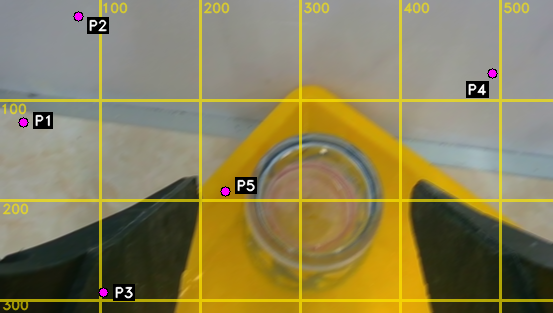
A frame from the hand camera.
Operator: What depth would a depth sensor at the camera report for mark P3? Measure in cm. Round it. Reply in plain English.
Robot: 8 centimetres from the camera.
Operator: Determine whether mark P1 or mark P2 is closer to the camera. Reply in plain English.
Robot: It looks like mark P2 is nearer.
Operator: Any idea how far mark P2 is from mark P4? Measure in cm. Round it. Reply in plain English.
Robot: Close to 26 centimetres.
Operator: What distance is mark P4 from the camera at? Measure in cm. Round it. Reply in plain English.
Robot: I'd say 22 centimetres.
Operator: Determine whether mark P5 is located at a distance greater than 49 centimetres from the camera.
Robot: No.
